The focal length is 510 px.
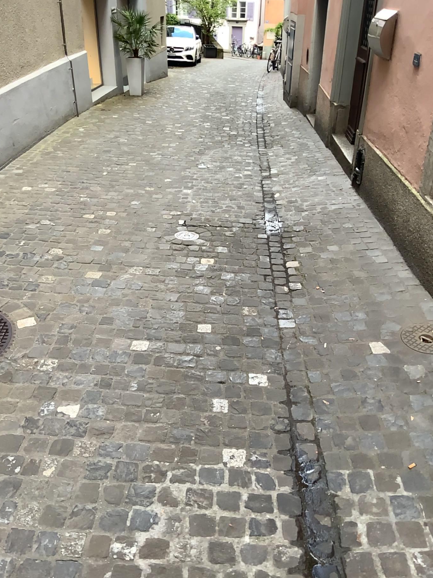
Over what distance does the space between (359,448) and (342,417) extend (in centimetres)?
18

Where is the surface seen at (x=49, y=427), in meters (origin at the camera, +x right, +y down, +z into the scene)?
(-0.69, 0.57, 2.08)

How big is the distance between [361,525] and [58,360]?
154cm

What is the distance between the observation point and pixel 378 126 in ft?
13.3

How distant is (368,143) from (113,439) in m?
3.40

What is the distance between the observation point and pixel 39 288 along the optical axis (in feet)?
10.1

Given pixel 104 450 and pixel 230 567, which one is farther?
pixel 104 450

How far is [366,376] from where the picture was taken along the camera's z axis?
2.41 metres

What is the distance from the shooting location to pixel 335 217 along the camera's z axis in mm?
4207

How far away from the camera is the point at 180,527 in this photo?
5.64ft

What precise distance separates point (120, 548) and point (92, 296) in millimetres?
1653

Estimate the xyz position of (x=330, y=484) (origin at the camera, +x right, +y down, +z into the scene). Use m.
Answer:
(0.43, 0.73, 1.89)

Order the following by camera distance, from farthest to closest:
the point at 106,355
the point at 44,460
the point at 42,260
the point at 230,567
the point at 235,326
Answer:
the point at 42,260, the point at 235,326, the point at 106,355, the point at 44,460, the point at 230,567

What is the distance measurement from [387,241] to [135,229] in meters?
1.91

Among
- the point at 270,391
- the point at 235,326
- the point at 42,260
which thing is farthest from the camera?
the point at 42,260

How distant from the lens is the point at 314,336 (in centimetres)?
272

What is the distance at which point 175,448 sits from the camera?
2.02 m

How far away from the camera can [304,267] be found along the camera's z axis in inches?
135

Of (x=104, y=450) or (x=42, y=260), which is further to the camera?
(x=42, y=260)

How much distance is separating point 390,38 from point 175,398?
3.14 metres

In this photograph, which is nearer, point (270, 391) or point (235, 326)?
point (270, 391)

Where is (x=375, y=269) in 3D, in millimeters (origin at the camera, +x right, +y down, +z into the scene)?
(1051, -127, 3336)

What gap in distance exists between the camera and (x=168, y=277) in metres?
3.28
